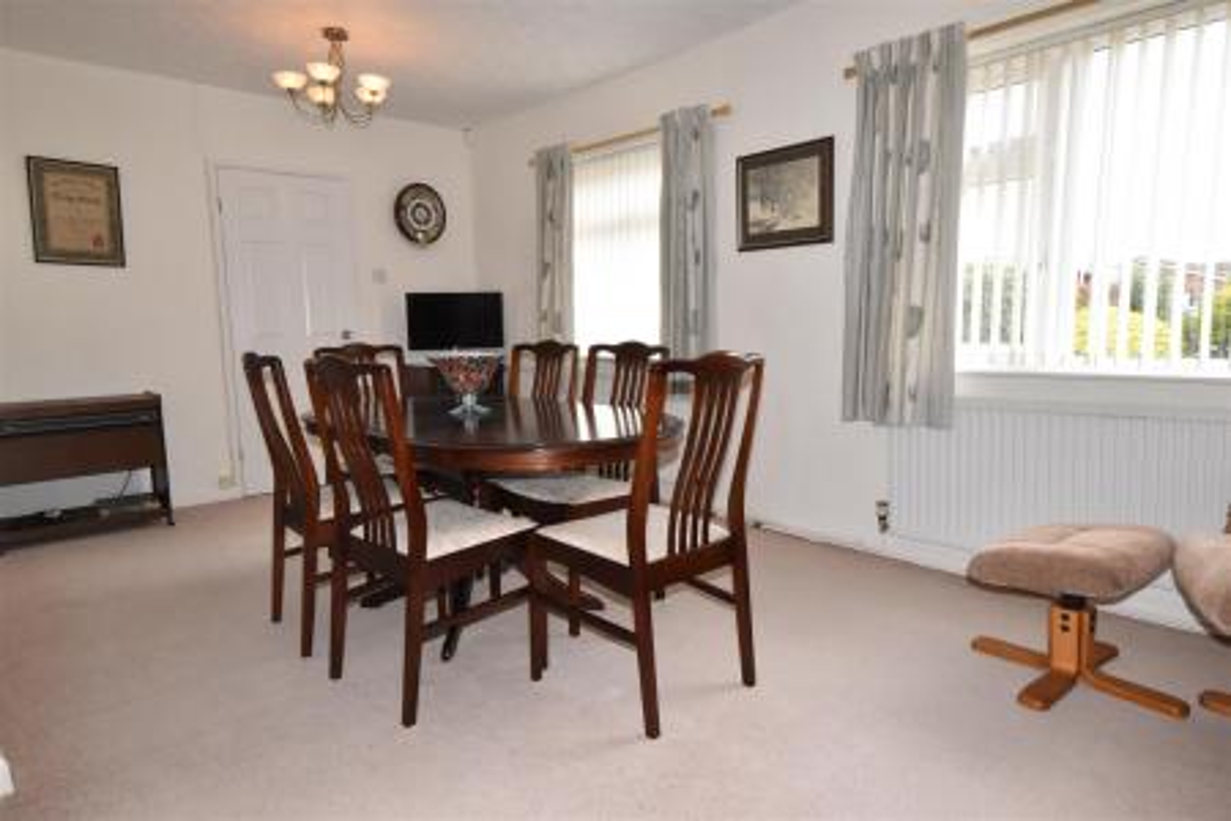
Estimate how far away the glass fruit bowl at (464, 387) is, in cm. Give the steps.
Endpoints: (428, 360), (499, 360)
Actual size ≈ 26.0 cm
Size in pixels = 499 - 428 = 71 px
Focal length ≈ 740 px
Distance = focal length * actual size / size in pixels = 740 * 26.0 / 71 = 271.0 cm
